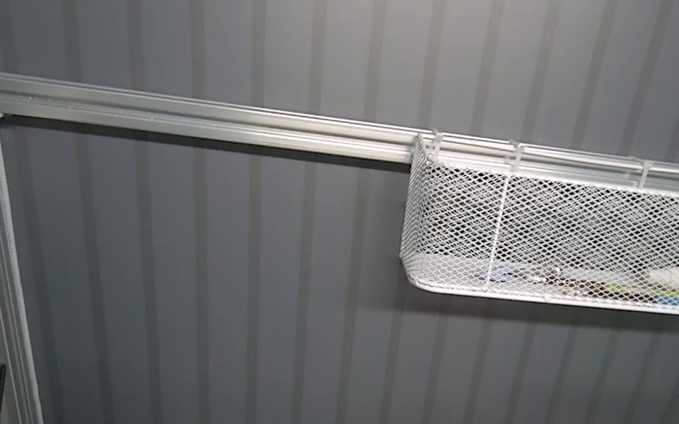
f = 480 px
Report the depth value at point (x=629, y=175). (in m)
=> About 0.504 metres.
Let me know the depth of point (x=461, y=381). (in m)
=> About 0.586 metres.
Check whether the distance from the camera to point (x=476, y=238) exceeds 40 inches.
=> No.
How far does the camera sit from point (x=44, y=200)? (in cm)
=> About 53.3 centimetres.
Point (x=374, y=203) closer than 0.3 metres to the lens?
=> No.
